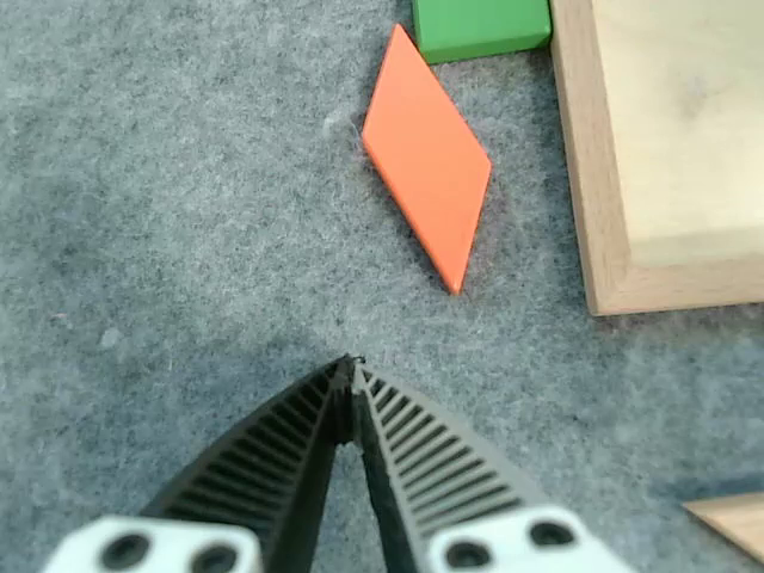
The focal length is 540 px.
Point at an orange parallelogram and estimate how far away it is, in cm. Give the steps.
Pixel: (427, 154)
Edges: (386, 184), (471, 132)
Apparent size = √((471 − 386)² + (184 − 132)²) = 100 px
Physical size ≈ 2.5 cm
Distance from the camera = focal length × physical size / apparent size = 540 × 2.5 / 100 = 13.5 cm
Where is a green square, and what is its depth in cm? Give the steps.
Pixel: (481, 24)
Edges: (414, 32), (550, 32)
Apparent size = 550 − 414 = 136 px
Physical size ≈ 3.5 cm
Distance from the camera = focal length × physical size / apparent size = 540 × 3.5 / 136 = 13.9 cm
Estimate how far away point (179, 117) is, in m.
0.160
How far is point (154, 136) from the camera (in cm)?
16.1
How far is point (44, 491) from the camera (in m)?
0.148
